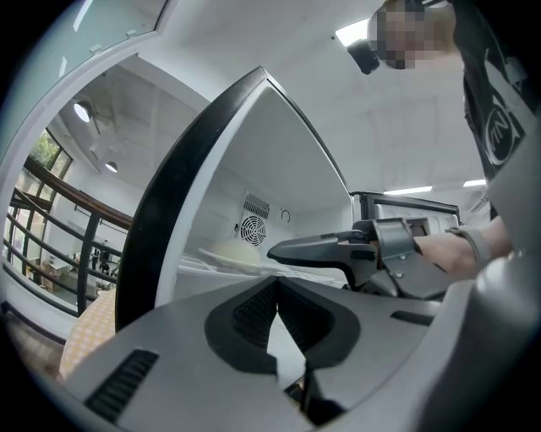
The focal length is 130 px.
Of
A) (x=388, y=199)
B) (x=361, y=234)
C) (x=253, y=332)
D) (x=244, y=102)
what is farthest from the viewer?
(x=388, y=199)

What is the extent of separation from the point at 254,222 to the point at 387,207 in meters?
0.383

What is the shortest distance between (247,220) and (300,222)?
20.4cm

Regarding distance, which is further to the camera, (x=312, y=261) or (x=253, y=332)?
(x=312, y=261)

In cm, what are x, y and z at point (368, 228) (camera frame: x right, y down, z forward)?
(10.0, 1.3, 11.5)

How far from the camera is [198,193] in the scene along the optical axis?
6.8 centimetres

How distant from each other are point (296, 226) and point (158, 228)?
1.399 ft

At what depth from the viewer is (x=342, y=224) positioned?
341mm

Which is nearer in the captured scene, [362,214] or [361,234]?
[361,234]

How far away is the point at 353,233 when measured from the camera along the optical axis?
0.121 metres

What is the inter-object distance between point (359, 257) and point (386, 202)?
329 mm

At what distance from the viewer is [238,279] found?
5.17 inches

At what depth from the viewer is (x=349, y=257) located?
10.4cm

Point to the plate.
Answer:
(220,258)

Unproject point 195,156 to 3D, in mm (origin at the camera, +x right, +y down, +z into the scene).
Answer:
(-46, -36, 67)

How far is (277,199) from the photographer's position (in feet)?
1.344

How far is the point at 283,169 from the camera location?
0.915 feet

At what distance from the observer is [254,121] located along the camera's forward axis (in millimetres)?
176
